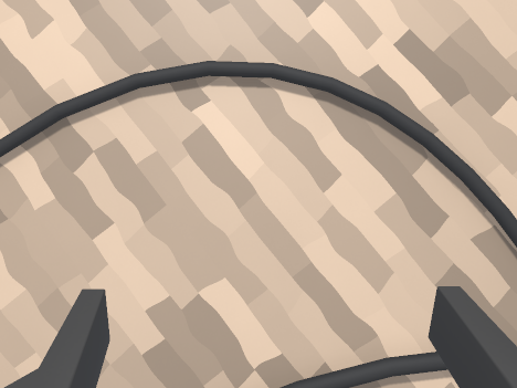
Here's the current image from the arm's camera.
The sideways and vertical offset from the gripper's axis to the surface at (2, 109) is 0.110 m to the left and 0.030 m up.
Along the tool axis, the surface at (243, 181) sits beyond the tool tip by 0.079 m.
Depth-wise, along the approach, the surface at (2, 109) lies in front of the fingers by 0.096 m.
